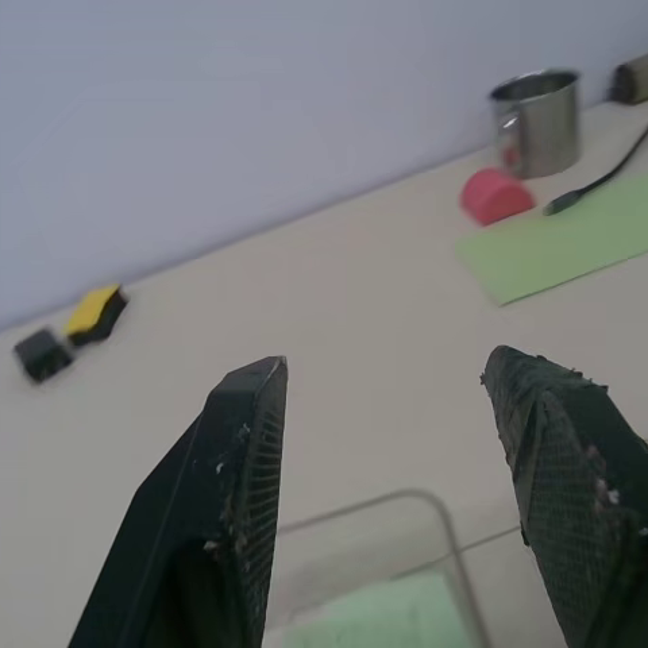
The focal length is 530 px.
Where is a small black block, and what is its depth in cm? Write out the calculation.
Location: (42, 355)
Opposite edges: (21, 368), (61, 343)
Span in pixels = sqrt((61 - 21)^2 + (368 - 343)^2) = 47 px
Actual span: about 4.1 cm
Depth = focal length * actual span / span in pixels = 530 * 4.1 / 47 = 46.2 cm
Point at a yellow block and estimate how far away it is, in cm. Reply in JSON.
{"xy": [95, 312], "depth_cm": 53.3}
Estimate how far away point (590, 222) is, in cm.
40.5
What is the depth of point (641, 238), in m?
0.366
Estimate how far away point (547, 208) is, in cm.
43.6
